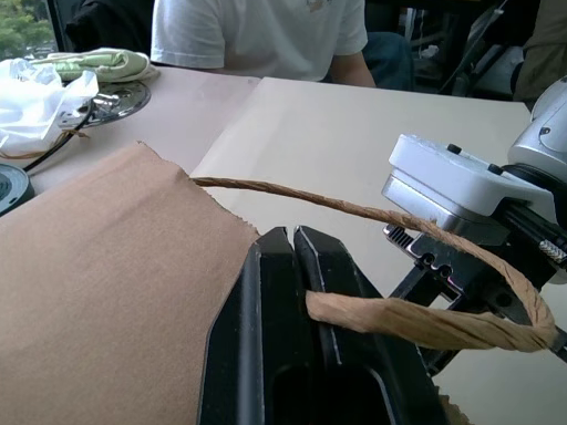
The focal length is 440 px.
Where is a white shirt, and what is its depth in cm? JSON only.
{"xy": [248, 13], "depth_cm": 78.7}
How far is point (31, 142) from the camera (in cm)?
47.6
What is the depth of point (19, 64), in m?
0.567
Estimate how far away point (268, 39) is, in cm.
81.1
